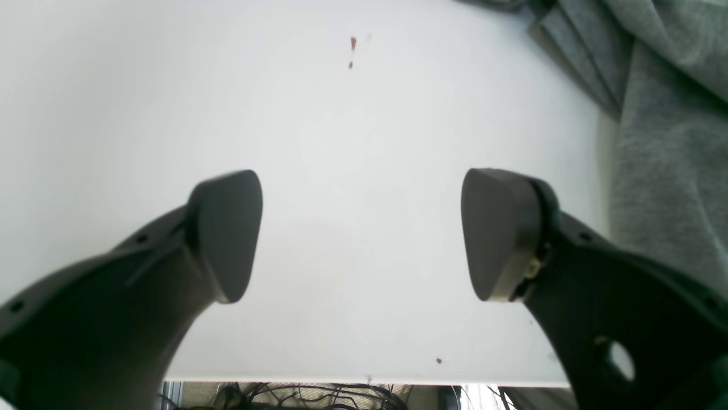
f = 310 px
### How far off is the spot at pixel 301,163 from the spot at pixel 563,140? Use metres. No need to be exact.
0.15 metres.

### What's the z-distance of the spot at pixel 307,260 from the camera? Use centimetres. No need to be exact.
17 centimetres.

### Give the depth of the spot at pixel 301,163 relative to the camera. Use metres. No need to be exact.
0.18 metres.

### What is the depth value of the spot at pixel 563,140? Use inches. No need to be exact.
7 inches.

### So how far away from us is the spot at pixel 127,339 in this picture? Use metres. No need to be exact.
0.06 metres.

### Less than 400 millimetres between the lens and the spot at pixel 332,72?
Yes.

